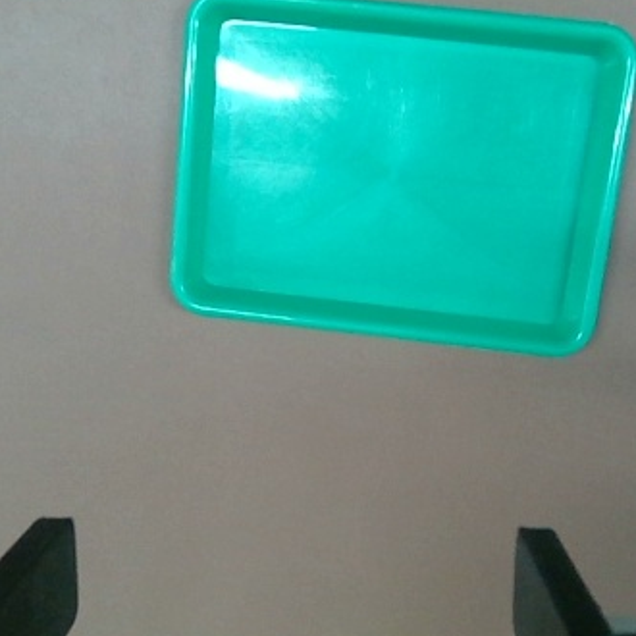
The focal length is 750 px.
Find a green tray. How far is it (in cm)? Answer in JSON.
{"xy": [399, 168], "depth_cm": 59.1}
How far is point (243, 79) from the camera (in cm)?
58.6
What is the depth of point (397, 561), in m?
0.659
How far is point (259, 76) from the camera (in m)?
0.585
